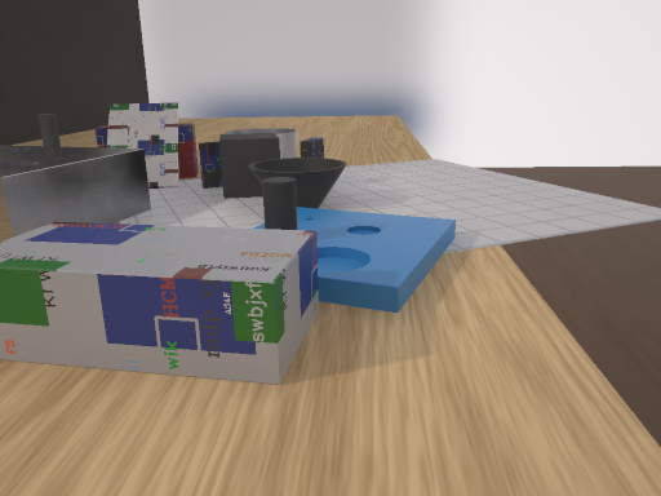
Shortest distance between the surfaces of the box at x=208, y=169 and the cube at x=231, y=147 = 1.0cm
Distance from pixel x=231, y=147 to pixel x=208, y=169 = 7.6cm
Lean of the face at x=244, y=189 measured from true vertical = 0 deg
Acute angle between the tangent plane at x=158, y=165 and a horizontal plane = 44 deg
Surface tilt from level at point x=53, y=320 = 90 deg
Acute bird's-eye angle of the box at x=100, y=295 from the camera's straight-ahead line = 79 deg
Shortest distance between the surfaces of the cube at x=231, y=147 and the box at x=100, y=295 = 26.5cm
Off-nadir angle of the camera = 73 deg
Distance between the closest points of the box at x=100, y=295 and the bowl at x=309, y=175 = 19.0cm
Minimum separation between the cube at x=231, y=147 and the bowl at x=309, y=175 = 1.6cm
